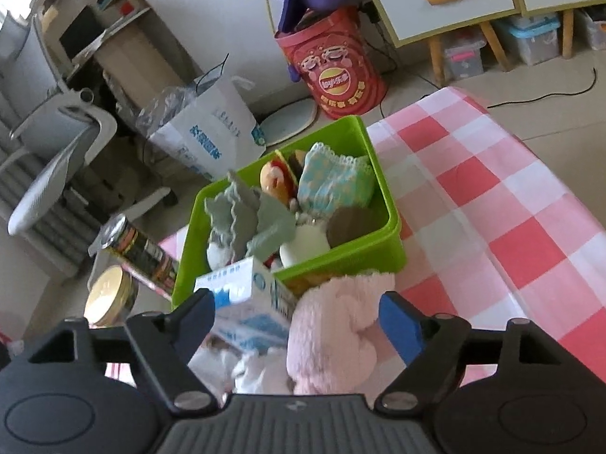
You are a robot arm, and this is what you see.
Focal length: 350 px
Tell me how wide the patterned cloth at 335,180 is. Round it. 8 cm or so.
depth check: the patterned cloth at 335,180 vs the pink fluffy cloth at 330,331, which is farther It's the patterned cloth.
